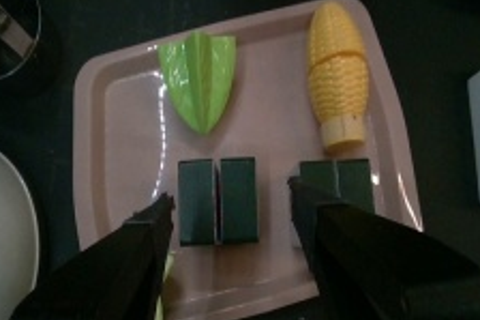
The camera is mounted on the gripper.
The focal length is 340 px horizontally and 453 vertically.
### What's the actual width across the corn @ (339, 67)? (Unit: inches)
1.4 inches.

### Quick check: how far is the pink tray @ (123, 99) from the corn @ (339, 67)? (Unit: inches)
5.7 inches.

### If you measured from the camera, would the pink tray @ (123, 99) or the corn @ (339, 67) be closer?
The corn.

